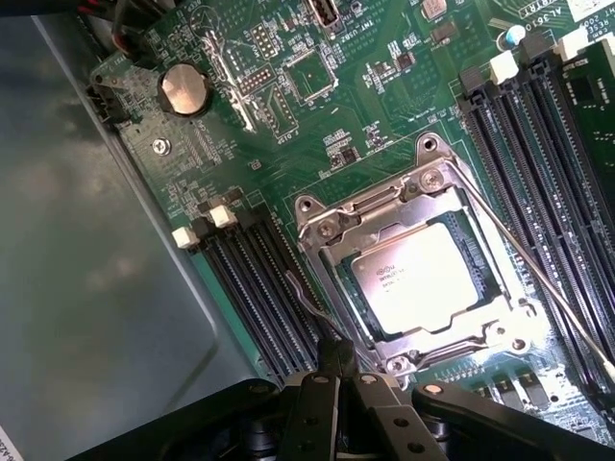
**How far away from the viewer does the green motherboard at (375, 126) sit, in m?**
0.152

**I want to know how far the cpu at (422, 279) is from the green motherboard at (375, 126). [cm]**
6.5

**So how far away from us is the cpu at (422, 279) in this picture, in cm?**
15.6

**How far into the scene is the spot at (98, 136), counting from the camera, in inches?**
6.5

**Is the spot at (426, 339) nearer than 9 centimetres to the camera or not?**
no

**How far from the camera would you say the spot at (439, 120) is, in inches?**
5.8

